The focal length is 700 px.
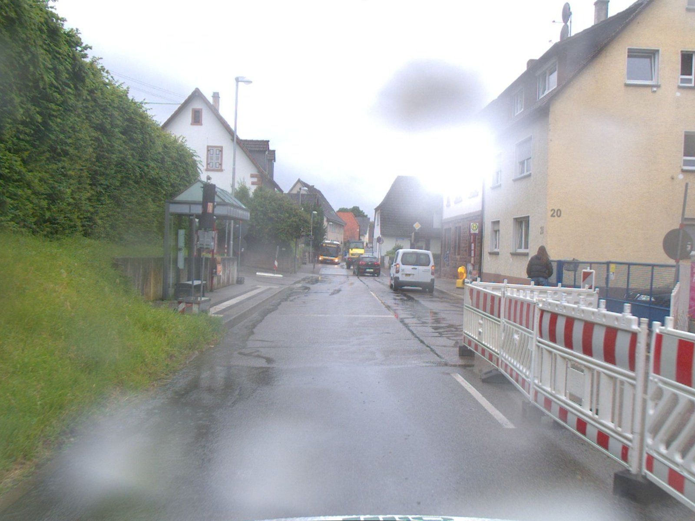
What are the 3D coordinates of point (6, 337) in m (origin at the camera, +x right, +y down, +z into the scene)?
(-3.35, 0.73, 6.98)

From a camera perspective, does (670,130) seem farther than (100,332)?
Yes

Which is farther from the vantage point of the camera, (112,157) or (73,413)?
(112,157)

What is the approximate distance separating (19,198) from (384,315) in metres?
8.70

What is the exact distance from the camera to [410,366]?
31.6 feet

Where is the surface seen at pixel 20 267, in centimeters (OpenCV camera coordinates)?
(-417, 9, 902)

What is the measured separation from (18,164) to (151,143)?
869cm

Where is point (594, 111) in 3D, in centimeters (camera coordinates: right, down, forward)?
(858, -493, 2417)

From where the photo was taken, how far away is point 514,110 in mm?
32347

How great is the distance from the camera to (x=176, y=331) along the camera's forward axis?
418 inches

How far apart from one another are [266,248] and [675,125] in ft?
94.4

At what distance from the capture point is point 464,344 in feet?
35.7

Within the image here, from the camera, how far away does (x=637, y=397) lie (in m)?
4.72

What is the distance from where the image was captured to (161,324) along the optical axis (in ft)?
34.8

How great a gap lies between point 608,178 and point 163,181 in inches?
605

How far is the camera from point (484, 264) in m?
33.9

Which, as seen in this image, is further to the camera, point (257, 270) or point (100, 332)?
point (257, 270)

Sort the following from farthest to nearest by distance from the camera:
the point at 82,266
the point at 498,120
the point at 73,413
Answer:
the point at 498,120 > the point at 82,266 > the point at 73,413

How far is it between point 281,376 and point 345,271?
42135 mm

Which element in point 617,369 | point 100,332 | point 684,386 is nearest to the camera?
point 684,386

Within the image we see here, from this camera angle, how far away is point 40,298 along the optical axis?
28.6 ft

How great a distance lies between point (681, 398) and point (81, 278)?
903cm

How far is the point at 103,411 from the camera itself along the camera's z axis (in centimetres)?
661
